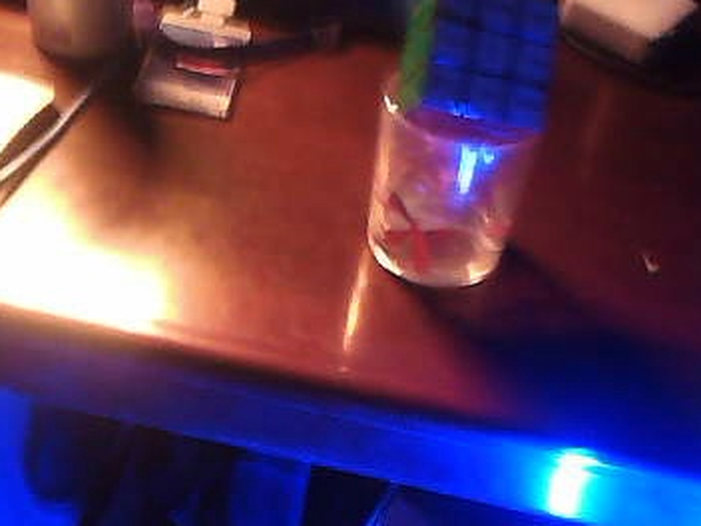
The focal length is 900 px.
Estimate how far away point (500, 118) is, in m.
0.40
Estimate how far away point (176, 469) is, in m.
0.96
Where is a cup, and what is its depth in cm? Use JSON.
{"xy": [451, 174], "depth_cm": 43.1}
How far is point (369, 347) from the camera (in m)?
0.45
